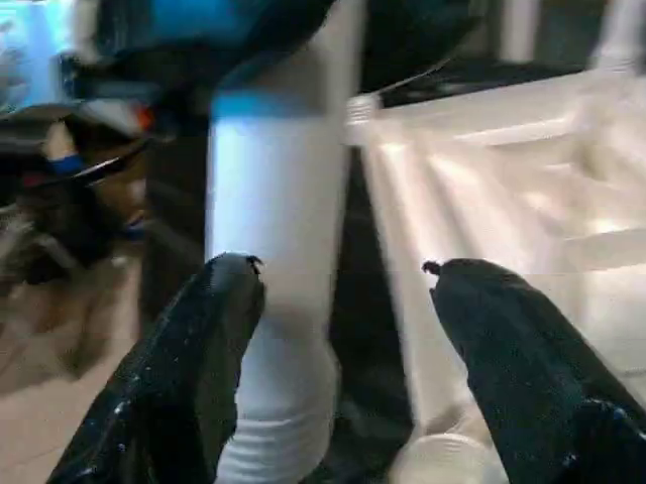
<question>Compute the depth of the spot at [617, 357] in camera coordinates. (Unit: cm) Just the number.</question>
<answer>25.9</answer>
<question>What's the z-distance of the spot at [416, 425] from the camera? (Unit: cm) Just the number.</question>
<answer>24.9</answer>
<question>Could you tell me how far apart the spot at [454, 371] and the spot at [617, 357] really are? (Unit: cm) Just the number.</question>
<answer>11.0</answer>
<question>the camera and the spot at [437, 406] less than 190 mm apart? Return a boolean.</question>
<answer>False</answer>
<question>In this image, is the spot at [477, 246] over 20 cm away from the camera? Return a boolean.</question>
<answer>True</answer>
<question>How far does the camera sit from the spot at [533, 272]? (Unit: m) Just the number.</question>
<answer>0.327</answer>
